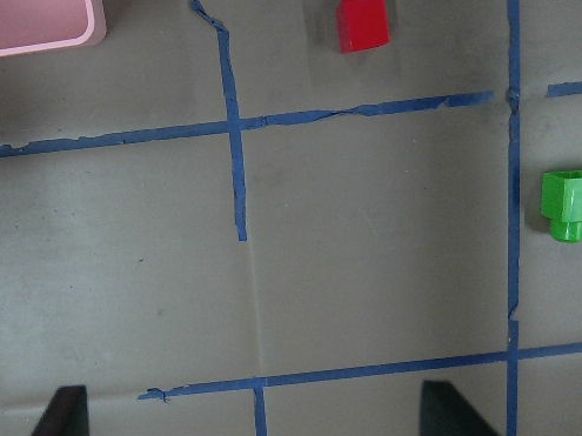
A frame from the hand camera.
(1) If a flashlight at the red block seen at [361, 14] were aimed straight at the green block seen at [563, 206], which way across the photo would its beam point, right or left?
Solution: Right.
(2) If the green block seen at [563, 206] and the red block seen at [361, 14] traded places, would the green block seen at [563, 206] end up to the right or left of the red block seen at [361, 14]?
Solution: Left.
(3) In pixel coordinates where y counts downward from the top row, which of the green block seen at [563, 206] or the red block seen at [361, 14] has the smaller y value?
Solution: The red block.
